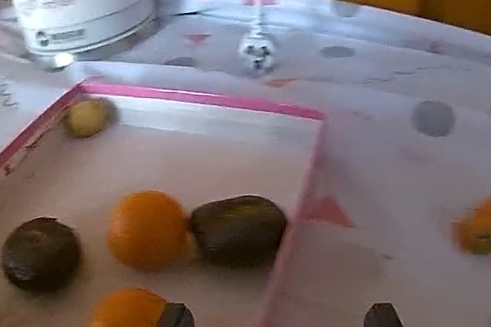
Which side should I shove the orange-green fruit @ x=145, y=236 from, right or left, so it slides out of the frame across the closer side edge?
A) left B) right
B
If the photo is rotated 180 degrees, on which side of the orange-green fruit @ x=145, y=236 does the dark avocado-like fruit @ x=234, y=230 appear, right or left?
A) right B) left
B
